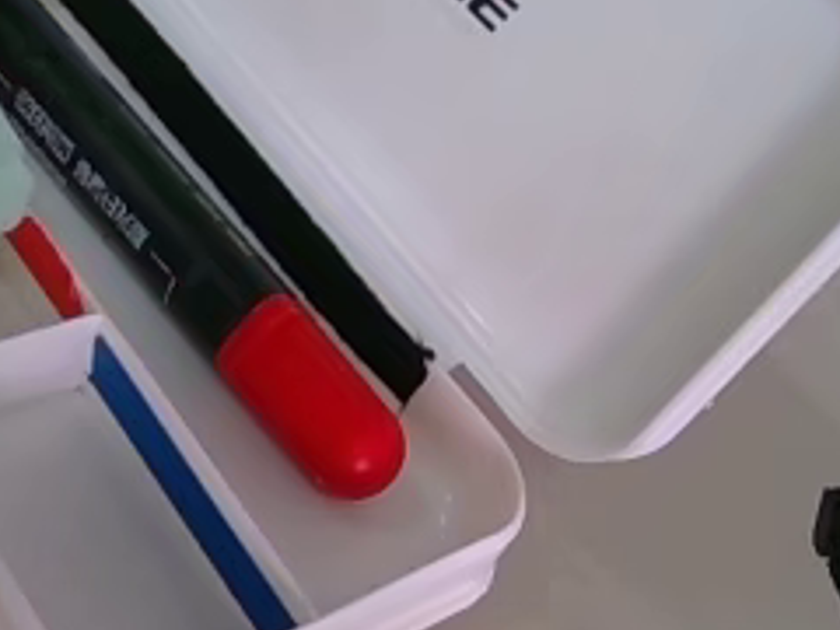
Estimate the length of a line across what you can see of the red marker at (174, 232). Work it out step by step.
Real size ≈ 1.6 cm
Opposite edges: (136, 265), (208, 204)
Size in the image = √((208 - 136)² + (265 - 204)²) = 94 px
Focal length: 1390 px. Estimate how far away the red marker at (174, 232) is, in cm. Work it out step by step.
Depth = focal length · real size / size in the image = 1390 · 1.6 / 94 = 23.7 cm
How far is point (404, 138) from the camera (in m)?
0.247
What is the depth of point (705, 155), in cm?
20.8
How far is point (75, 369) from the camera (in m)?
0.223
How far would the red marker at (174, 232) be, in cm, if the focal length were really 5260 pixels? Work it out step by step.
Depth = focal length · real size / size in the image = 5260 · 1.6 / 94 = 89.5 cm
